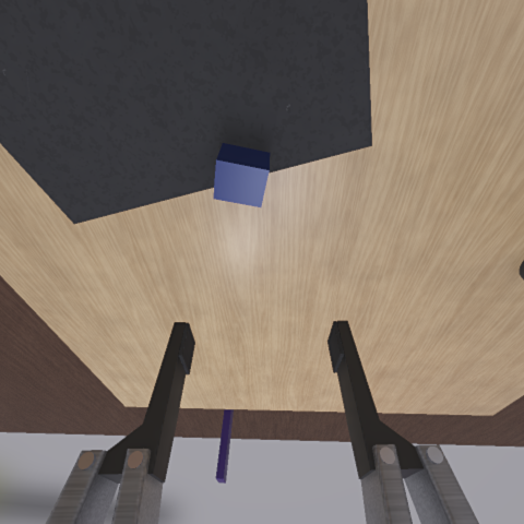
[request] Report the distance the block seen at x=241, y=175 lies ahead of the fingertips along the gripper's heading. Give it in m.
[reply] 0.167 m
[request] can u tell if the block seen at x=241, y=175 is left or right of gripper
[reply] left
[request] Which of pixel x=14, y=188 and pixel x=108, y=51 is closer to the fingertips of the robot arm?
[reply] pixel x=108, y=51
